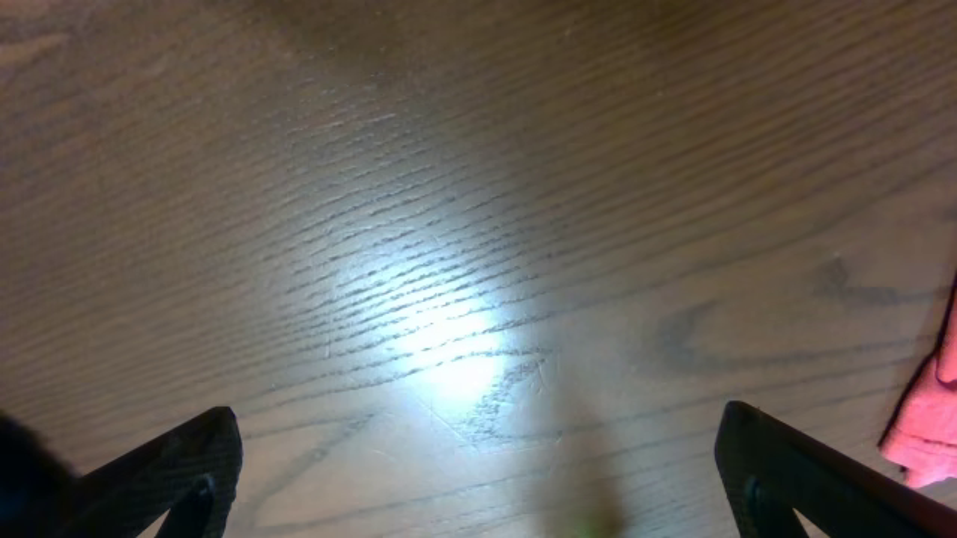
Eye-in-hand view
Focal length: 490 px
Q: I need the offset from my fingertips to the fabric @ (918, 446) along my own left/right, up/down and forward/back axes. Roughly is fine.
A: Right: 0.22 meters; down: 0.11 meters; forward: 0.11 meters
